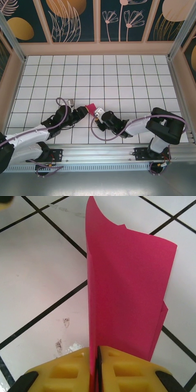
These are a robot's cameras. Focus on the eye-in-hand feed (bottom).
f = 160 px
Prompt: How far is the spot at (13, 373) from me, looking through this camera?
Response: The distance between the lens and the spot at (13, 373) is 101 mm.

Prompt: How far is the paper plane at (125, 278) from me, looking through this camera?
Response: The distance between the lens and the paper plane at (125, 278) is 132 mm.

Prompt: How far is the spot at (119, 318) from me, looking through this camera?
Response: The distance between the lens and the spot at (119, 318) is 118 mm.

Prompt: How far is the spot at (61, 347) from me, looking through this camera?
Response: The distance between the lens and the spot at (61, 347) is 109 mm.

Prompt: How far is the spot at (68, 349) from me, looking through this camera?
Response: The distance between the lens and the spot at (68, 349) is 109 mm.

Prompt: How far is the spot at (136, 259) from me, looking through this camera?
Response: The distance between the lens and the spot at (136, 259) is 140 mm.

